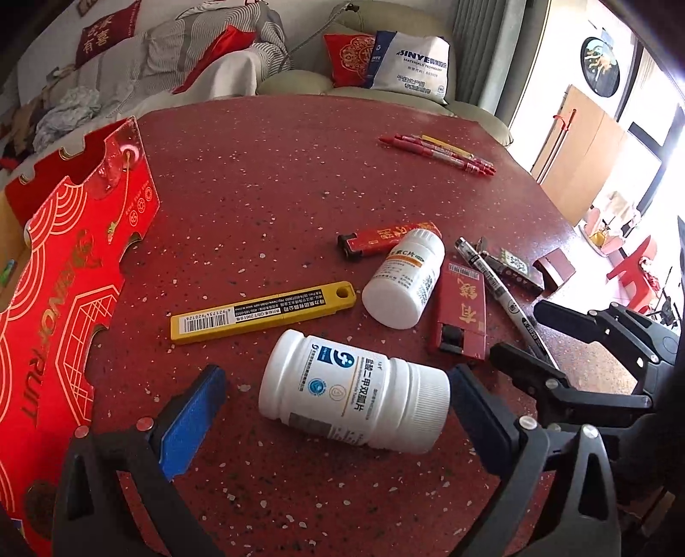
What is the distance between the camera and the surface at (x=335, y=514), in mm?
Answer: 87
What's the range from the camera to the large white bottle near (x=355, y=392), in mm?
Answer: 88
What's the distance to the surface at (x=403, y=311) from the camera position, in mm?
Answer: 126
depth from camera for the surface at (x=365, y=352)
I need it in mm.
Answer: 102
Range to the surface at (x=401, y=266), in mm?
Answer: 129
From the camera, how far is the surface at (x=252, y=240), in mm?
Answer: 173
